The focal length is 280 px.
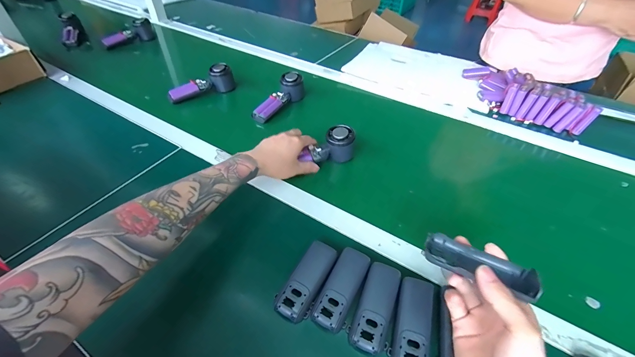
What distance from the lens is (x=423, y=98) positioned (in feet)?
2.403

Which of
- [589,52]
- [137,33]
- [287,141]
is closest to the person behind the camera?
[287,141]

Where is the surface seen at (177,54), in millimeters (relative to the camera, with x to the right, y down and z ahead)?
(-562, -500, 1143)

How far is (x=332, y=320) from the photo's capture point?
1.123 ft

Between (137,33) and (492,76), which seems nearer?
(492,76)

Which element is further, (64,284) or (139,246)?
(139,246)

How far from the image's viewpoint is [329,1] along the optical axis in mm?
1238

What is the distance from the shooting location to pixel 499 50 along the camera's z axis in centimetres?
83.9

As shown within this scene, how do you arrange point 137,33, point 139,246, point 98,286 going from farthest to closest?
point 137,33, point 139,246, point 98,286

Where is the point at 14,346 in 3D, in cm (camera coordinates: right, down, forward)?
(-20.1, 11.2, 18.9)

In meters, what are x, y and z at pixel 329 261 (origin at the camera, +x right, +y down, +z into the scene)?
(0.016, 0.115, 0.392)

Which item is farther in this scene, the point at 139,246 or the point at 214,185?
the point at 214,185

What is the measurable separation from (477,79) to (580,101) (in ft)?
0.762

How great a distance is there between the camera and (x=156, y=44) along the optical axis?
107.1 centimetres

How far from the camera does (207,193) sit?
1.180 ft

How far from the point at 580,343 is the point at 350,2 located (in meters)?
1.267

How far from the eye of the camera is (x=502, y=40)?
2.701 feet

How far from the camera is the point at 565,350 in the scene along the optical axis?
0.335 meters

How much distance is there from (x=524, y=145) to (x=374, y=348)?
25.72 inches

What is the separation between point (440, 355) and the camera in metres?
0.328

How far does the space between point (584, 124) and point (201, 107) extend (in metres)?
0.888

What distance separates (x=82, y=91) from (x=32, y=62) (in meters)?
0.111

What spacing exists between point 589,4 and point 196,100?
0.954 metres
